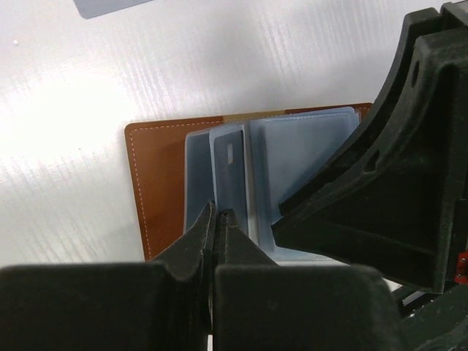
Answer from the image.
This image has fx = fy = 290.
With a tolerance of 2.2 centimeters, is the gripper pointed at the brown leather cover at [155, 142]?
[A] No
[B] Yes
A
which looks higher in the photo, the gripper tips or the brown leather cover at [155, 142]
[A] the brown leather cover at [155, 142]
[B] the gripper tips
A
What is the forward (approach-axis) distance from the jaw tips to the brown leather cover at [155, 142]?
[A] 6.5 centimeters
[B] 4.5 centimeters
B
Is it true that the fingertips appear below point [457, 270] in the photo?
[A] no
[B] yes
A
